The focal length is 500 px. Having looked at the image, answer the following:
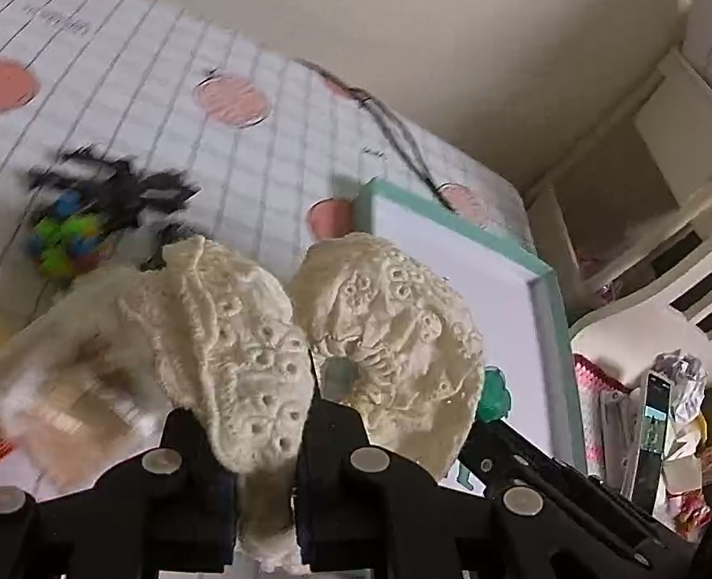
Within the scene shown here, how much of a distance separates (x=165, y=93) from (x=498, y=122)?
0.443 m

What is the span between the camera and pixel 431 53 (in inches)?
21.48

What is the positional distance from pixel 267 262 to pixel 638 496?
1.434 feet

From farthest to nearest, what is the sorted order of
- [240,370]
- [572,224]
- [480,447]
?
[572,224], [480,447], [240,370]

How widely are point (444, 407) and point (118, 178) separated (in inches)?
8.91

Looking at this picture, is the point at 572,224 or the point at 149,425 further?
the point at 572,224

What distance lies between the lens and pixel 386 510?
0.240ft

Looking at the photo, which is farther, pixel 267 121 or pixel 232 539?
pixel 267 121

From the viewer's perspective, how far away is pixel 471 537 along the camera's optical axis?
0.072 metres

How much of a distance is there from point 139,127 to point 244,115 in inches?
3.88

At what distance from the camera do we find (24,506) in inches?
2.34

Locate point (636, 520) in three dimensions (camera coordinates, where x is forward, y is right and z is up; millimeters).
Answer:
(174, 124, -99)

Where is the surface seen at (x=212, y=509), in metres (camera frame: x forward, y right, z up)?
(0.074, -0.022, -0.037)

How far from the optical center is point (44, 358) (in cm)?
16.9

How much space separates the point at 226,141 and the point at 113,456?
0.258 m

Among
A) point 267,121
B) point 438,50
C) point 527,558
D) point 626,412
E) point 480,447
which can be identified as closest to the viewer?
point 527,558

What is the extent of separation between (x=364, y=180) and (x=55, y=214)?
28.0 centimetres

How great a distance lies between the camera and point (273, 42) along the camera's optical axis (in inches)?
20.73

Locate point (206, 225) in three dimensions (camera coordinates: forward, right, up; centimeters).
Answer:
(31.3, -9.6, 4.1)

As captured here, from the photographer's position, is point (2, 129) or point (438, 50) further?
point (438, 50)

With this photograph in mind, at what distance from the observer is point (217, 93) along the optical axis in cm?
38.3

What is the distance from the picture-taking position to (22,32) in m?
0.291

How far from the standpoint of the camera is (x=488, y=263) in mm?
471
